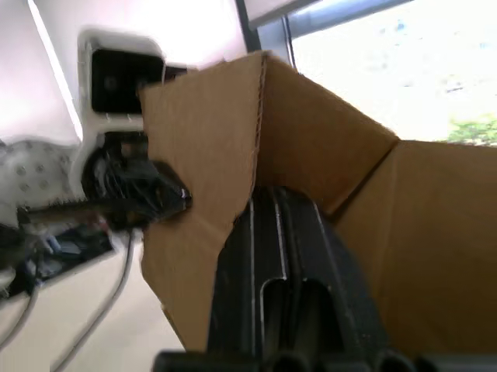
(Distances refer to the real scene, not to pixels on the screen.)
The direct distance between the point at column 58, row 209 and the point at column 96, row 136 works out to 54 mm.
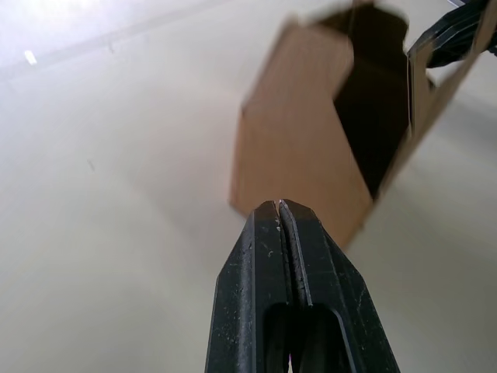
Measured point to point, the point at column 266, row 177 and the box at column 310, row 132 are 29 mm apart.
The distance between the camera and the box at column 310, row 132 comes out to 118 mm.
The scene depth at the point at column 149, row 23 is 293 mm.
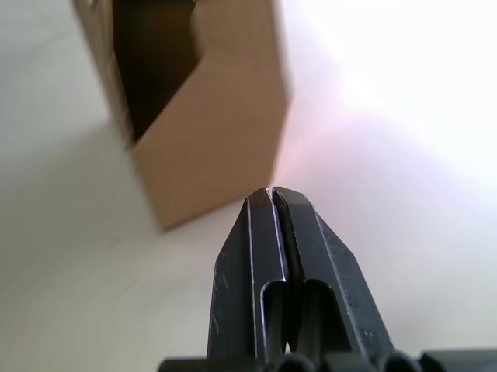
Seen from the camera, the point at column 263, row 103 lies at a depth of 125 mm.
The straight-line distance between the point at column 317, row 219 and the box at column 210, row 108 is 62 mm.
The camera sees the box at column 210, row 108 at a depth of 112 mm.
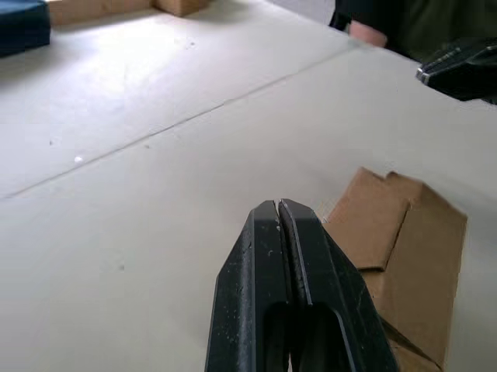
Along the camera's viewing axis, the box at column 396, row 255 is 140 mm out.
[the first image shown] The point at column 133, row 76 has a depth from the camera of 181 mm.
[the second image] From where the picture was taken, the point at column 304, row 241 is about 68 mm away.
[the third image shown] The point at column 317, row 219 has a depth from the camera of 73 mm.
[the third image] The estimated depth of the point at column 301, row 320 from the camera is 63 mm.
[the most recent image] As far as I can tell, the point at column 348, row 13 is 739 mm from the camera.
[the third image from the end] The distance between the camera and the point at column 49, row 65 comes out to 230 mm.
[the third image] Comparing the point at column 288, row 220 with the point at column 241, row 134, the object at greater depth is the point at column 241, row 134.
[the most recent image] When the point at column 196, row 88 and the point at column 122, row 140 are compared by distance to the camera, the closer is the point at column 122, row 140.
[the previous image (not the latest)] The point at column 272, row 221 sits 72 mm from the camera.
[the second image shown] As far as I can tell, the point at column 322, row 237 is 70 mm from the camera.
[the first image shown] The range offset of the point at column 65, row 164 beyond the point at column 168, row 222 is 90 mm.
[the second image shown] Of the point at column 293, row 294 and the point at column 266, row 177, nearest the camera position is the point at column 293, row 294.
